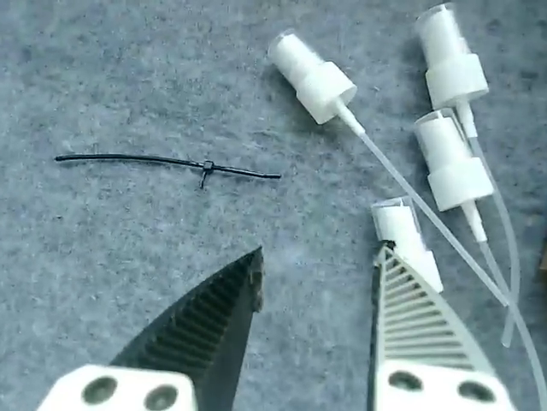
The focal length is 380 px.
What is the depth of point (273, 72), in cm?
18.8
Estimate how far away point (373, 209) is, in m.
0.166
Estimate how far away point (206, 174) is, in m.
0.182
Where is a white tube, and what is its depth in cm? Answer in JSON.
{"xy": [346, 116], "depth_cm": 16.9}
